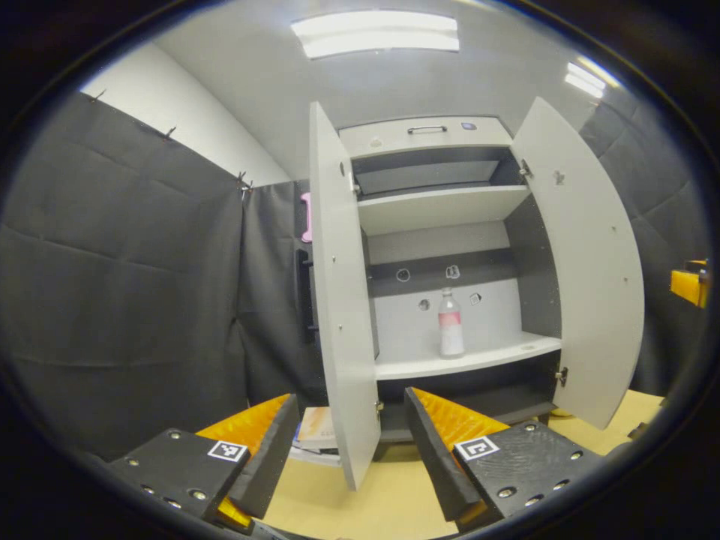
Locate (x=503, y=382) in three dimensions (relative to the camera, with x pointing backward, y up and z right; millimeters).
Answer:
(-639, -436, 509)

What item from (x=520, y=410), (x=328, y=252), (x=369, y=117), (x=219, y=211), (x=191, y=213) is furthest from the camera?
(x=369, y=117)

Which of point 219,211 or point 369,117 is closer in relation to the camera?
point 219,211

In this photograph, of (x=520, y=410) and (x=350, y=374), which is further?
(x=520, y=410)

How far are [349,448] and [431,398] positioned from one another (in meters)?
0.25

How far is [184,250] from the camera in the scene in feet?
2.71

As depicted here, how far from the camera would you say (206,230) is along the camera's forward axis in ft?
3.20

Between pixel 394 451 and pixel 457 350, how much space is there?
41.7 centimetres

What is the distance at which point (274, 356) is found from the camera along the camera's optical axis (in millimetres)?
1000

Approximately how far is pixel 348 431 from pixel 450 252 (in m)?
0.70

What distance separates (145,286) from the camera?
23.58 inches

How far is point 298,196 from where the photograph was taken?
4.130 ft

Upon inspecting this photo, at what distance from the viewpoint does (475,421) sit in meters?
0.09

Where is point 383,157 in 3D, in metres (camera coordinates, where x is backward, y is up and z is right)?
(-0.630, 0.372, 0.073)

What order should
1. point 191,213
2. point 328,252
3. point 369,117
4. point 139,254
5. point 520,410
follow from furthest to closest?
point 369,117
point 191,213
point 139,254
point 520,410
point 328,252

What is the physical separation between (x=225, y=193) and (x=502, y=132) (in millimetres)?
1370

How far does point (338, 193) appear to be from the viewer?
1.420 feet

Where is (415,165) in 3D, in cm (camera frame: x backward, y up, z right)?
(-67.1, 37.0, 17.9)

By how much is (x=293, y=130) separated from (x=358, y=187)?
2.40 meters

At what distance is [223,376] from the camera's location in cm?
82.0

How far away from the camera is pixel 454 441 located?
3.14 inches

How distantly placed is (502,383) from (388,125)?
103.8 centimetres
